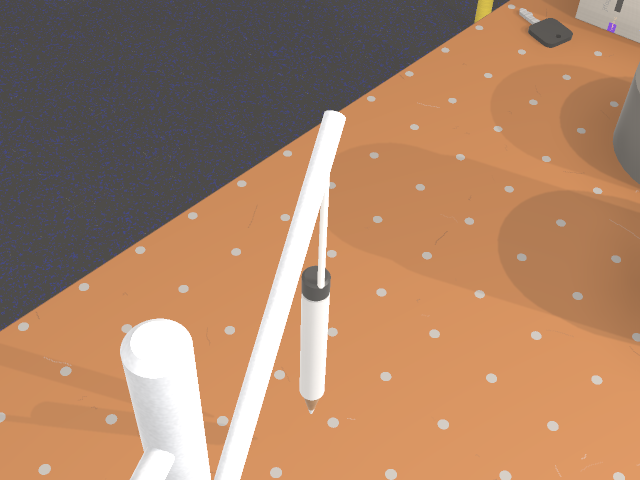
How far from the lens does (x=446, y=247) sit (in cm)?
49.5

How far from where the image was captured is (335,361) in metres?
0.445

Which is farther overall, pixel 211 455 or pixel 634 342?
pixel 634 342

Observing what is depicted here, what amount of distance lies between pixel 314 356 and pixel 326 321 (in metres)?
0.020

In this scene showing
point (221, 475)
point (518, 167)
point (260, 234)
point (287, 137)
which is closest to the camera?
point (221, 475)

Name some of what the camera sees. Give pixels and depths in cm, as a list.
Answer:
- key [547,30]: 62.0 cm

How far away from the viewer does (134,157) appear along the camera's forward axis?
154.1 cm

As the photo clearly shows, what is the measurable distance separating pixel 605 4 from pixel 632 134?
0.134 meters

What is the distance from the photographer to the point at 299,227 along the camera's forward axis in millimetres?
259

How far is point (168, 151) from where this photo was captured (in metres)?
1.553

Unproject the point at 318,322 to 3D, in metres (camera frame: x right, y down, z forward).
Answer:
(-0.001, 0.030, 0.336)

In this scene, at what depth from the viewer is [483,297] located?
47.3 centimetres

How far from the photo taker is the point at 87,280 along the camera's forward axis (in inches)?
18.65

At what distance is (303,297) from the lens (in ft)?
1.078

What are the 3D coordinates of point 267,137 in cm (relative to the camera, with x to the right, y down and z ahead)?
(-9.0, -17.6, 158.2)

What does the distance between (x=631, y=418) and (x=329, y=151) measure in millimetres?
242

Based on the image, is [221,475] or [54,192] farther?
[54,192]

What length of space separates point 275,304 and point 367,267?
0.768ft
